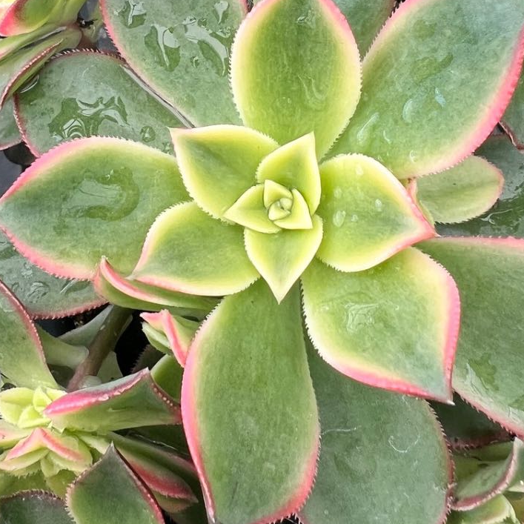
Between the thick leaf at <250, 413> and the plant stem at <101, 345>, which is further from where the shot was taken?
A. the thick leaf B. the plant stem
B. the plant stem
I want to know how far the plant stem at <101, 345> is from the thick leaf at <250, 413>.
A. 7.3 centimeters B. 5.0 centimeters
A. 7.3 centimeters
